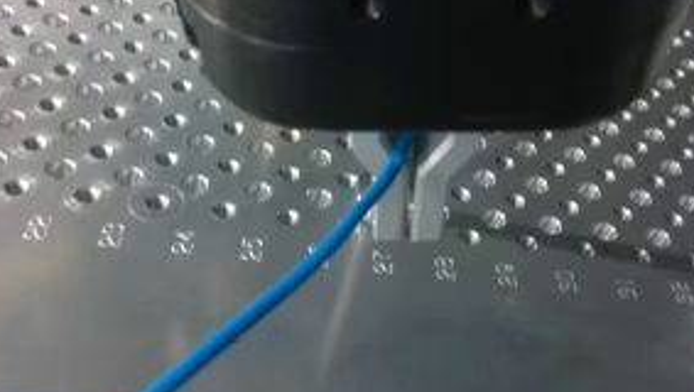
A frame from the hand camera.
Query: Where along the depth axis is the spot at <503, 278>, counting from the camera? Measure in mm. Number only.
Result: 232
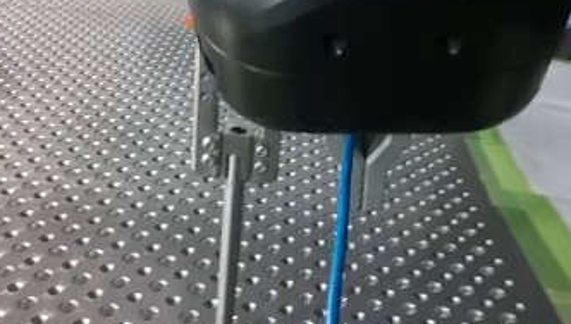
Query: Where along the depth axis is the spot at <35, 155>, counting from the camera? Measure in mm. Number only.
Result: 387
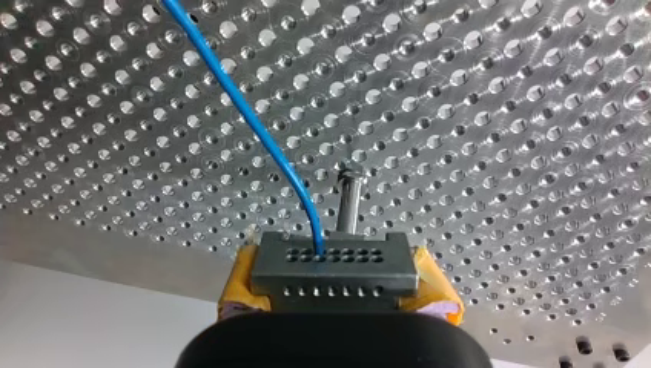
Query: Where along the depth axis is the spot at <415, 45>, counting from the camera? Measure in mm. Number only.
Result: 230
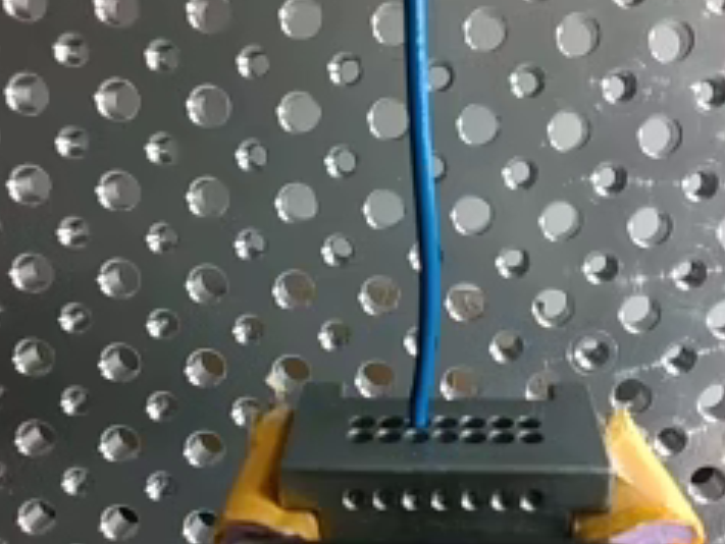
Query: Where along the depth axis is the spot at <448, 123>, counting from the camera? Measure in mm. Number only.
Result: 205
